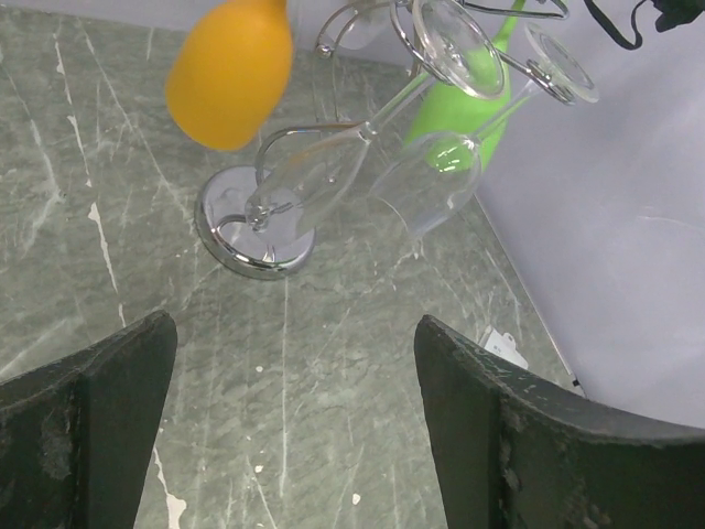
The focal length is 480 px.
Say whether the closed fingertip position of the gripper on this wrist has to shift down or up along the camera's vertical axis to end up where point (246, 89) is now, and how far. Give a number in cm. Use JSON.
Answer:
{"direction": "up", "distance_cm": 13.6}

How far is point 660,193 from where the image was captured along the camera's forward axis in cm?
66.7

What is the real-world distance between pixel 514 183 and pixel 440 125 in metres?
0.454

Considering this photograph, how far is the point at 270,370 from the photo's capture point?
48.0cm

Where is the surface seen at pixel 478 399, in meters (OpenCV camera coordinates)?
(0.025, 0.027, 0.095)

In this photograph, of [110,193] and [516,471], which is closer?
[516,471]

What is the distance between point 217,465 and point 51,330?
0.187 meters

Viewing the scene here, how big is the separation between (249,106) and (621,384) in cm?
69.0

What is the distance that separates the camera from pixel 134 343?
11.1cm

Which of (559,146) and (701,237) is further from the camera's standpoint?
(559,146)

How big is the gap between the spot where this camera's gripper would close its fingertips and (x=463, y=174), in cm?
27.0

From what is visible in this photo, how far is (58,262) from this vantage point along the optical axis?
415 mm

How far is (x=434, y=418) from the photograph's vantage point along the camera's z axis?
128 mm

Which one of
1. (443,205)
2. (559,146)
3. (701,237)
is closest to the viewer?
(443,205)

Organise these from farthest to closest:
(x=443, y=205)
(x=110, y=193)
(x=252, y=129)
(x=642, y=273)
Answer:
(x=642, y=273) > (x=110, y=193) > (x=443, y=205) > (x=252, y=129)

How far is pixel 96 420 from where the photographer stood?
9.1 centimetres

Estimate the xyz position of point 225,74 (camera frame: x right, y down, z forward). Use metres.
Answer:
(-0.084, -0.125, 0.306)

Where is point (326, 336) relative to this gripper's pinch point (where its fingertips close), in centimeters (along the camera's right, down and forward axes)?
(-1.2, 6.3, 38.8)

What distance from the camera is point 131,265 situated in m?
0.451

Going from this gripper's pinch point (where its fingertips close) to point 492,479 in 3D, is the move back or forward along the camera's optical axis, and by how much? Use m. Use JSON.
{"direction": "back", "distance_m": 0.060}

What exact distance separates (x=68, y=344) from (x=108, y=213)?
142mm

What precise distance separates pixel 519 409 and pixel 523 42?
0.294m

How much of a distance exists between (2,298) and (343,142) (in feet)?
1.030

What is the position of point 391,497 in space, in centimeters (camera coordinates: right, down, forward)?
(3.9, 23.9, 48.9)

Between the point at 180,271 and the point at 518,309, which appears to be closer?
the point at 180,271

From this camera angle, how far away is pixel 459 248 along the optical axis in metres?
0.740

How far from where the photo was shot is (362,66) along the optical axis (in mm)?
836
